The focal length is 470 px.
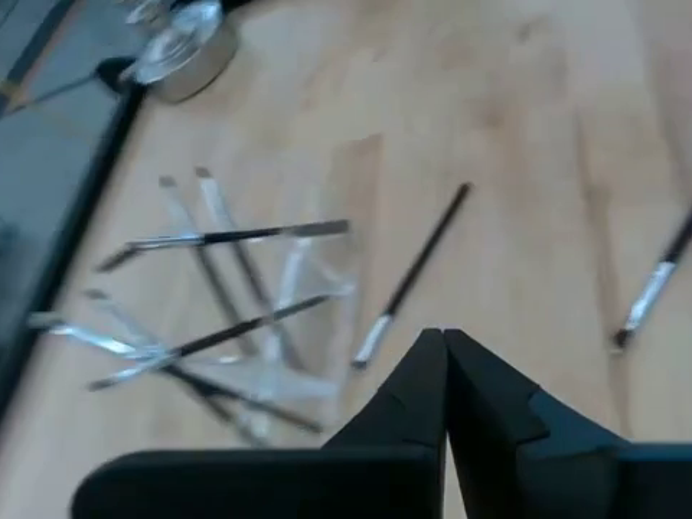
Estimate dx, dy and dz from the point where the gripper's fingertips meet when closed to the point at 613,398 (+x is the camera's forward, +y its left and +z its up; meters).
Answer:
(0.102, -0.106, -0.046)

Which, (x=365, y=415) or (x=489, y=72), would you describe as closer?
(x=365, y=415)

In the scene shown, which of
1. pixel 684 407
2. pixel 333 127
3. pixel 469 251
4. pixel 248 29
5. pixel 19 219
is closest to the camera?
pixel 684 407

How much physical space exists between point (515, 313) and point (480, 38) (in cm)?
25.2

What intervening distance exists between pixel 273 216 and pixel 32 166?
331.7cm

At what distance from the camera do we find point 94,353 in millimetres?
429

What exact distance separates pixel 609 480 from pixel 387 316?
0.863 ft

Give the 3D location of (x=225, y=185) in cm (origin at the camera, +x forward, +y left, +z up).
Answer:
(46.0, 11.3, 7.1)

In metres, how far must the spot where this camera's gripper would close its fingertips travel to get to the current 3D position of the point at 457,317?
0.172

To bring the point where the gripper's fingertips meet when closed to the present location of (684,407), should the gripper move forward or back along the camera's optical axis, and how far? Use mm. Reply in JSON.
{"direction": "forward", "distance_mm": 85}

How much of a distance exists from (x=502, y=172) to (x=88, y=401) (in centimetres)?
37.4

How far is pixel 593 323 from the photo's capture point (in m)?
0.231

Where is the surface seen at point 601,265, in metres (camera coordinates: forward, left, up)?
(0.243, -0.141, -0.003)

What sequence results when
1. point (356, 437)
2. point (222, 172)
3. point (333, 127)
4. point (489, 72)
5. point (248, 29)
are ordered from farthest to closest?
point (248, 29) > point (222, 172) > point (333, 127) > point (489, 72) > point (356, 437)

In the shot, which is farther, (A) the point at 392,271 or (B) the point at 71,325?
(B) the point at 71,325

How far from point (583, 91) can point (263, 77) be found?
34.5 cm

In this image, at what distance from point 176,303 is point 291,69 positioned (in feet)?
0.886

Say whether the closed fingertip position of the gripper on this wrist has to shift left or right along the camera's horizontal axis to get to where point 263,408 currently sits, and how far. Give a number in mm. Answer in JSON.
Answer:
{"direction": "left", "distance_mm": 75}

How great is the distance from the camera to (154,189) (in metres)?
0.516

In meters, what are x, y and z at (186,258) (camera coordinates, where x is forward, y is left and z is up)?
(0.432, 0.141, 0.001)

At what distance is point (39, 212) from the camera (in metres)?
2.705

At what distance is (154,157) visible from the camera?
0.550 m

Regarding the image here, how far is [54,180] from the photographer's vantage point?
2.833m

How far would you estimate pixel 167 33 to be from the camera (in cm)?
54.8

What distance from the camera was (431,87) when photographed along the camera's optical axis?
383 millimetres

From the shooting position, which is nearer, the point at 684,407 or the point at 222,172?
the point at 684,407

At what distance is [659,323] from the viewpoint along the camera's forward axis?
0.215 metres
